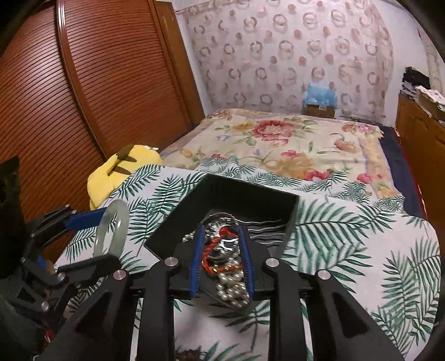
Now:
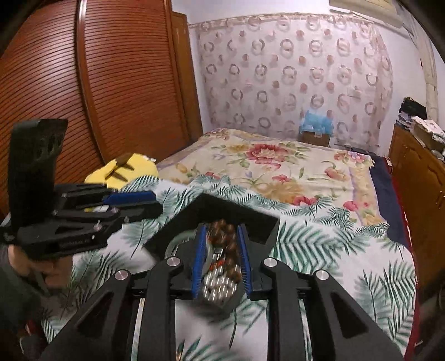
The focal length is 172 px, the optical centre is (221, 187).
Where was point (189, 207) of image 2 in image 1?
[193, 192]
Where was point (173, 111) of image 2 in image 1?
[171, 97]
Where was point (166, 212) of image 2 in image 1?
[171, 200]
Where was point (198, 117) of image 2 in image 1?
[198, 100]
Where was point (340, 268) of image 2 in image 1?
[368, 249]
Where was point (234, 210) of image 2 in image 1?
[245, 190]
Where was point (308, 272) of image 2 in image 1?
[334, 256]
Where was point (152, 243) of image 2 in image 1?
[155, 240]
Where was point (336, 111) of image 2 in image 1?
[338, 82]
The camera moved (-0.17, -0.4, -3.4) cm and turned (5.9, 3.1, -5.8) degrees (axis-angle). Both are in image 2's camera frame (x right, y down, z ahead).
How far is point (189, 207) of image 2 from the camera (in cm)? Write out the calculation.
Same point in image 1: (193, 192)
Lens distortion: small
With the camera's turn undone = (193, 192) rotated by (-5.9, -3.1, 5.8) degrees = (182, 207)
Shift in x = 182 - 189 = -7 px, too small to triangulate
Estimated depth ~ 25.0 cm
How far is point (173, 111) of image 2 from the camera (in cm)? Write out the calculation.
Same point in image 1: (171, 97)
Lens distortion: too large to triangulate
Estimated depth ~ 116.0 cm
